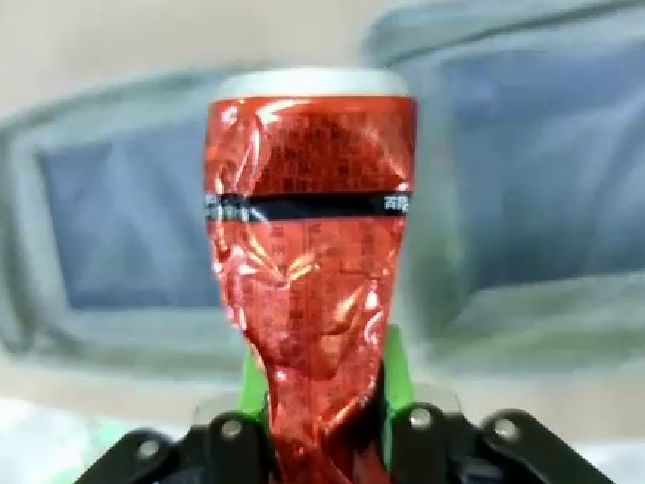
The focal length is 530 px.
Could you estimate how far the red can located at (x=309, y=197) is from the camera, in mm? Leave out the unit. 108
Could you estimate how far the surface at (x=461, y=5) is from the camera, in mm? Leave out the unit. 272
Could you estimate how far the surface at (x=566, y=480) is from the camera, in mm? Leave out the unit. 84
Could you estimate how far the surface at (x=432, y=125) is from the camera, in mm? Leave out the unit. 345
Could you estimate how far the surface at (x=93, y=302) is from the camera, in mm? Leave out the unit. 467
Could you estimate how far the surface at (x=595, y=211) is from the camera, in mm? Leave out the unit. 327
